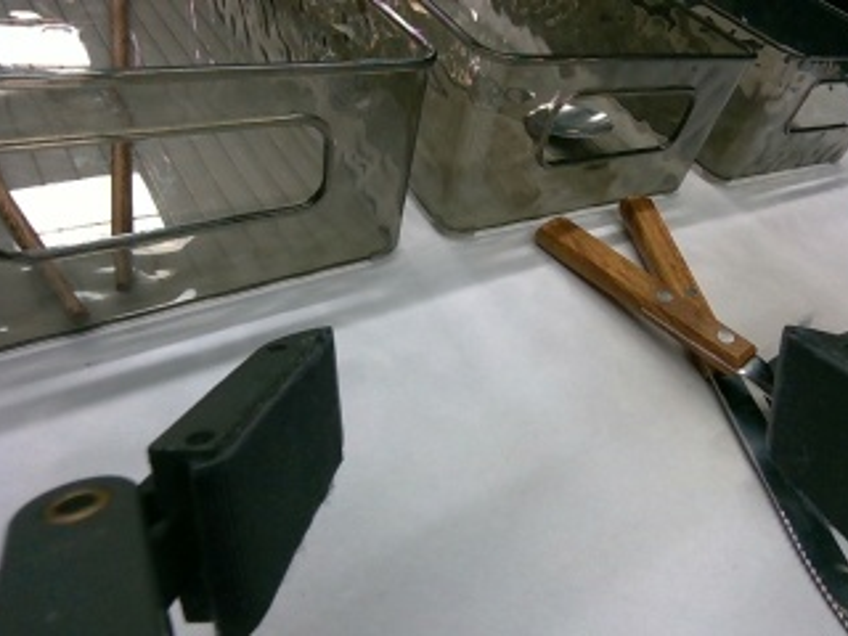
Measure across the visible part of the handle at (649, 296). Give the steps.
Real size ≈ 9.7 cm
Edge pixels: (544, 225), (746, 361)
Apparent size = √((746 - 544)² + (361 - 225)²) = 244 px
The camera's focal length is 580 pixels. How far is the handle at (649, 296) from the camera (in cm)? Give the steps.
Distance = focal length × real size / apparent size = 580 × 9.7 / 244 = 23.1 cm
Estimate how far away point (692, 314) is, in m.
0.212
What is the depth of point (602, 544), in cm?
16.0
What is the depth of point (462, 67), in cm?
19.2
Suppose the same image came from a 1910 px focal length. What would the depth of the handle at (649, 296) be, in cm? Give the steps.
Distance = focal length × real size / apparent size = 1910 × 9.7 / 244 = 75.9 cm
